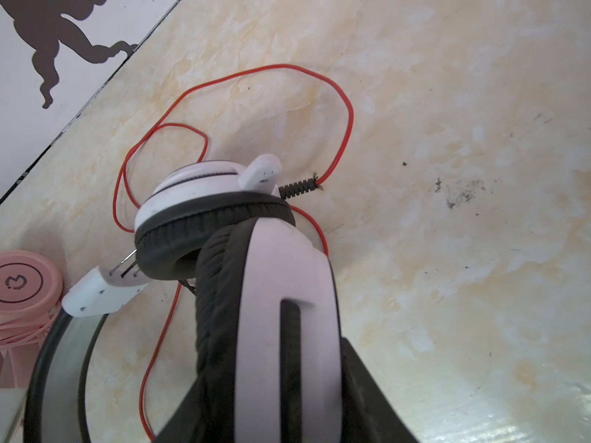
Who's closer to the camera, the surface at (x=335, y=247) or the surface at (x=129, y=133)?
The surface at (x=335, y=247)
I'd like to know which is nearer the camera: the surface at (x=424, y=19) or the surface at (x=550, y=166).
The surface at (x=550, y=166)
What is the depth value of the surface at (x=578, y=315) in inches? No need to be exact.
6 inches
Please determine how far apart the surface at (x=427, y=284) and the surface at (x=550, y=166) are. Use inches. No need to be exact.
4 inches
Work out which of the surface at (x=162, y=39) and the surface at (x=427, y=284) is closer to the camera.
The surface at (x=427, y=284)
